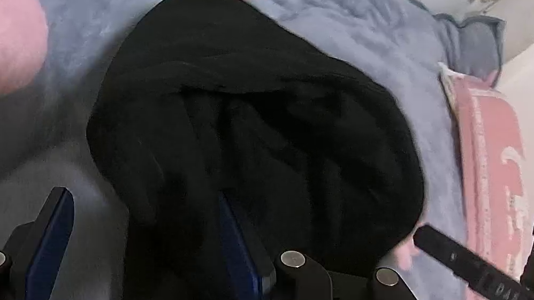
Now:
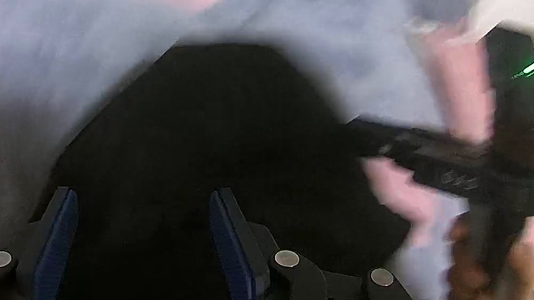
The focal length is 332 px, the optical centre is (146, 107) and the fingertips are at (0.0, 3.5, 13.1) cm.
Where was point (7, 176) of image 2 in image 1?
[52, 82]
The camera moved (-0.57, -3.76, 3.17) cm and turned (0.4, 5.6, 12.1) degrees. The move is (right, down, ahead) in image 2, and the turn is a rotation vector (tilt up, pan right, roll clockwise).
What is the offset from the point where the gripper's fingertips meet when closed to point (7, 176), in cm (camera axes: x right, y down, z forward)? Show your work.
In image 1: (52, 82)
Lens distortion: too large to triangulate
Depth ~ 16.0 cm
Right of the camera ~ -7.2 cm
Down from the camera ~ 3.6 cm
From the fingertips = (right, down, depth) - fingertips = (-7.2, 3.6, 16.0) - (0.0, 3.5, 13.1) = (-7.2, 0.1, 2.9) cm
Between the fingers? no
